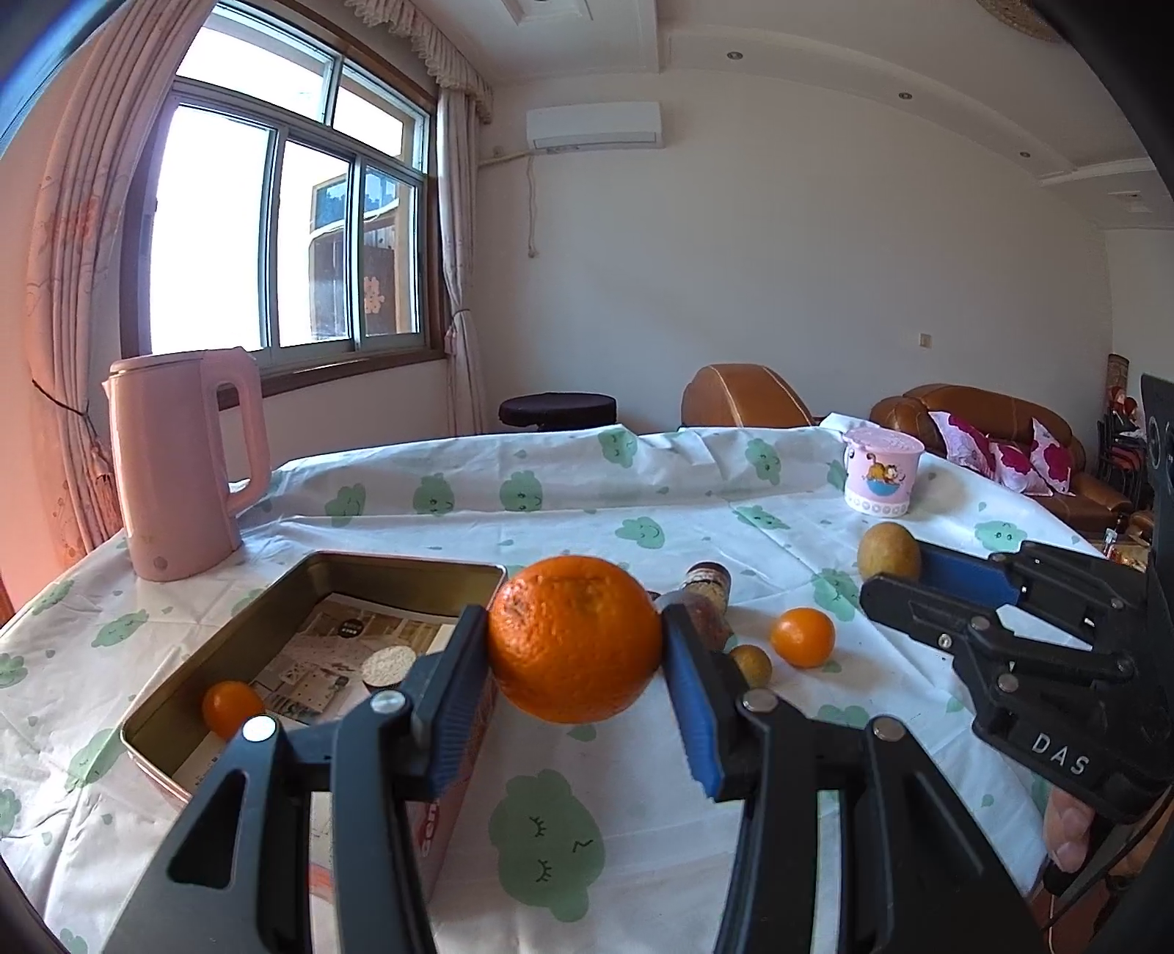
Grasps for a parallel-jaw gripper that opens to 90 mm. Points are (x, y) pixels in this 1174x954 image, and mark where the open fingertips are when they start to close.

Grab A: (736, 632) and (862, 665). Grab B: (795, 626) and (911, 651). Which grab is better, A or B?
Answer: A

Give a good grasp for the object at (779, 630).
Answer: [[735, 642], [859, 649]]

